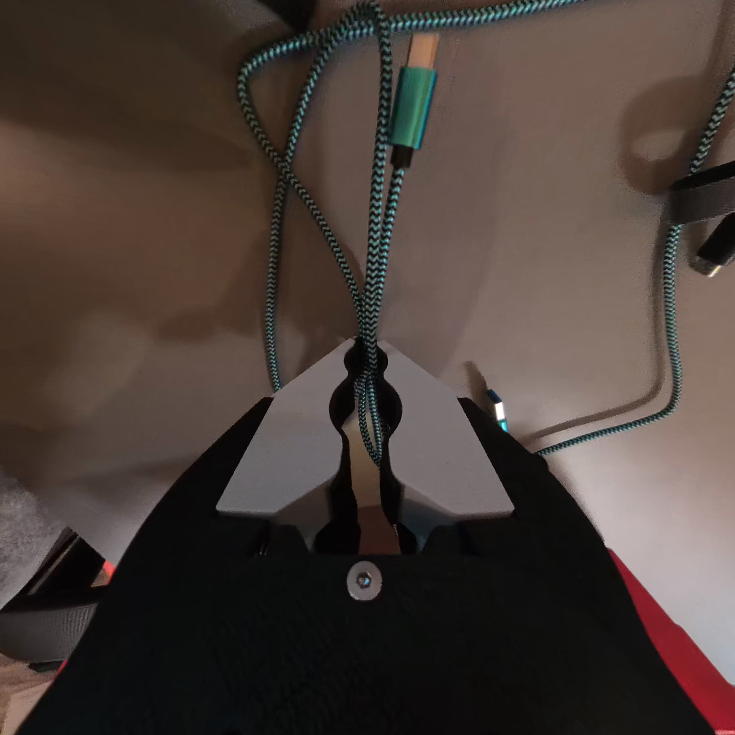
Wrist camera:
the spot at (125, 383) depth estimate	16.3 centimeters
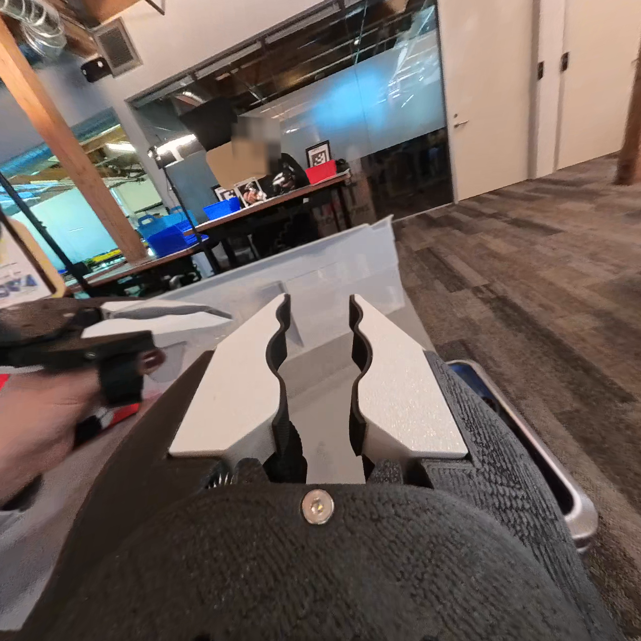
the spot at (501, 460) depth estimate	6.1 centimeters
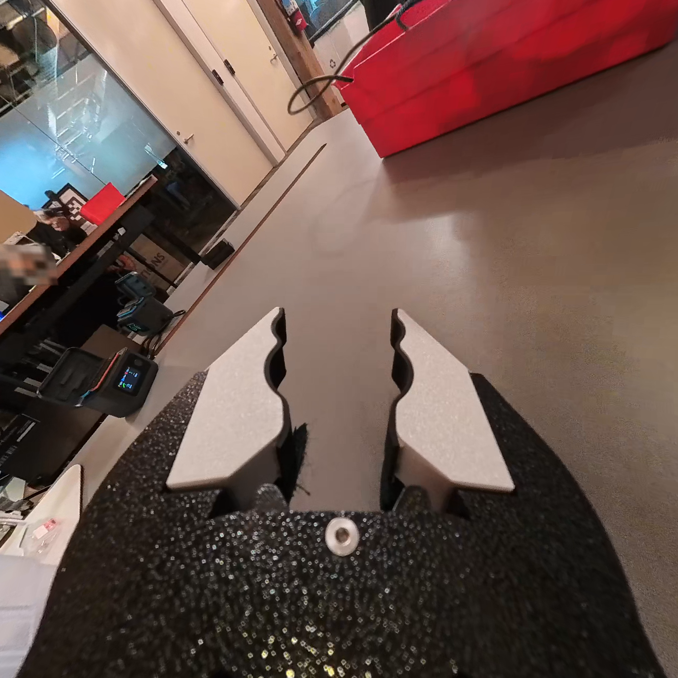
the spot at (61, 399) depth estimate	33.9 centimeters
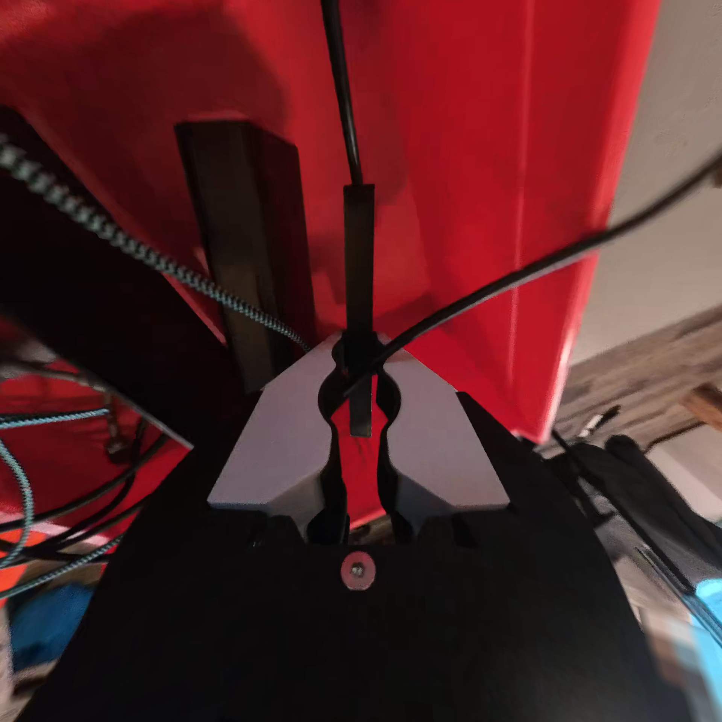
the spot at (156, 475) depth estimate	21.8 centimeters
